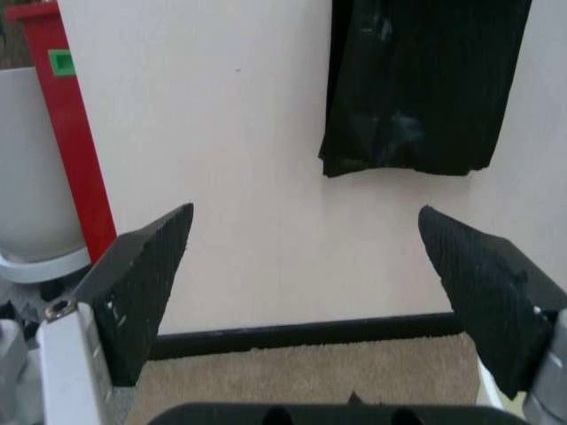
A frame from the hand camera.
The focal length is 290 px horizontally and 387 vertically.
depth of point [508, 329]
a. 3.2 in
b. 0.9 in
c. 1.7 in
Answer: a.
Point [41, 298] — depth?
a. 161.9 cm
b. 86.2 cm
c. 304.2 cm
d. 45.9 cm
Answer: b.
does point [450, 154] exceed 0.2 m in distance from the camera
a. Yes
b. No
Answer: a.
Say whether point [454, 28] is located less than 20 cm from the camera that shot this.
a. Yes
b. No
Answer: b.
